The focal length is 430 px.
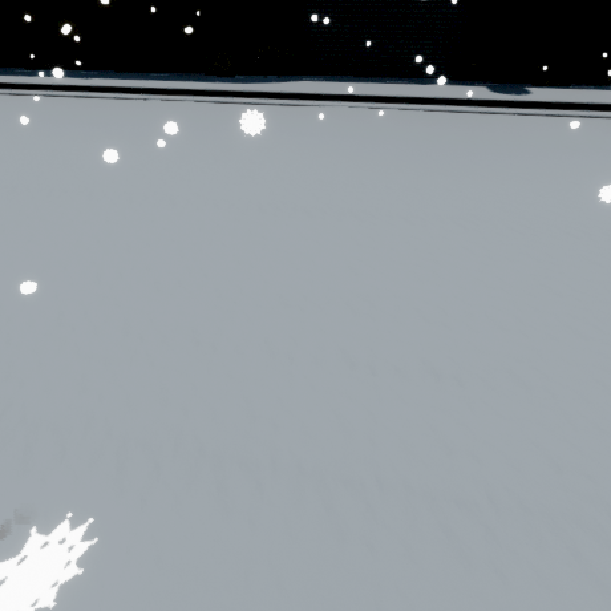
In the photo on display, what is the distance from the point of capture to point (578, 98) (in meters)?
10.5

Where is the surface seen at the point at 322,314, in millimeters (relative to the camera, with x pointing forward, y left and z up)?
(3932, -141, -59)

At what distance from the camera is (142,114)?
9.79 m

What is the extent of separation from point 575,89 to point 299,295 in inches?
480

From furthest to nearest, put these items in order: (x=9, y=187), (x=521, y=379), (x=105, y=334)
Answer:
(x=9, y=187), (x=105, y=334), (x=521, y=379)

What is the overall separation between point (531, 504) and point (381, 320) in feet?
5.60

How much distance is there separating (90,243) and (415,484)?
419cm

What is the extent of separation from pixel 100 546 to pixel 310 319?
2218 millimetres

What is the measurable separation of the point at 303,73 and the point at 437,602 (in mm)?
14336

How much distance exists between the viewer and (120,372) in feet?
10.7

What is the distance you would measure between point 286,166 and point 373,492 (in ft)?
18.5

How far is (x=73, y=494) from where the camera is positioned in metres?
2.53

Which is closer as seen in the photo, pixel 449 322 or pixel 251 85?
pixel 449 322

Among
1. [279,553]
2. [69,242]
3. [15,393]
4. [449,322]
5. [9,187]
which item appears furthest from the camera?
[9,187]

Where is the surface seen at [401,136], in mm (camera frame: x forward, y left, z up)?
(8659, -1990, 3556)

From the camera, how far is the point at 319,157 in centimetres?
744

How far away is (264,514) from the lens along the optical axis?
2501 mm

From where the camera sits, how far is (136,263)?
4476 mm

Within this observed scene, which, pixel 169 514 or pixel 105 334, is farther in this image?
pixel 105 334

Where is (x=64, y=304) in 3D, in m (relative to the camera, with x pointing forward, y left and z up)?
(3.88, 2.27, 0.02)

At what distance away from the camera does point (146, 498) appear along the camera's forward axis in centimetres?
253

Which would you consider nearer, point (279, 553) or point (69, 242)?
point (279, 553)

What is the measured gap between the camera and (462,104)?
10.6m
